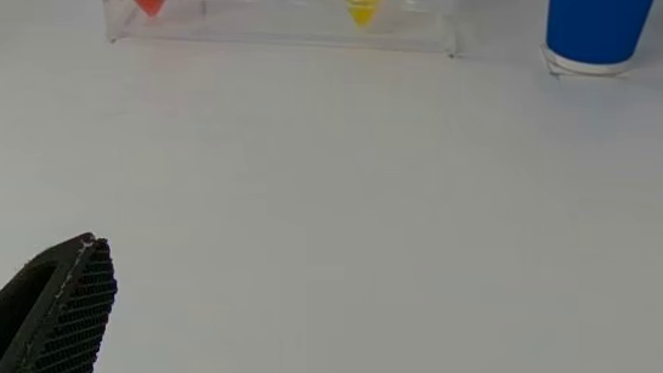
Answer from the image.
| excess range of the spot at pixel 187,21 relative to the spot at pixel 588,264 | 21 cm. |
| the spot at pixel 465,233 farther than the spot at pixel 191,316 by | 6 cm. |
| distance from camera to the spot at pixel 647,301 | 33 cm. |
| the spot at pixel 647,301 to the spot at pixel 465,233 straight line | 9 cm. |
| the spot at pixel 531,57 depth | 55 cm. |
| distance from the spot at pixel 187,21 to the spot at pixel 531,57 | 24 cm. |
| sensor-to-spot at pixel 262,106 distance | 48 cm. |
